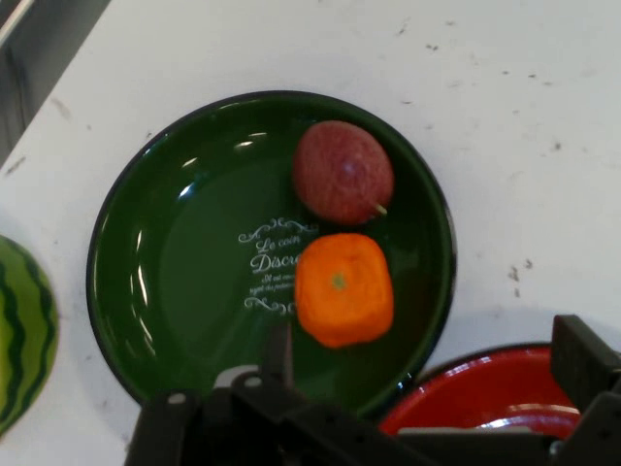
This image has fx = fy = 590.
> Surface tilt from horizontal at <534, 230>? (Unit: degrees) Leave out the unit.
0
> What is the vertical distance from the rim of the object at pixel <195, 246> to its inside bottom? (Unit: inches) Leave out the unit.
1.2
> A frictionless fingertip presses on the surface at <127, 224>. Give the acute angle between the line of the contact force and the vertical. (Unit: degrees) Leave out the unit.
57
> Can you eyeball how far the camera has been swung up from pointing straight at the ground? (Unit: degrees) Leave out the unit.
22
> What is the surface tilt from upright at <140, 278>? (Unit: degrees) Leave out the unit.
61
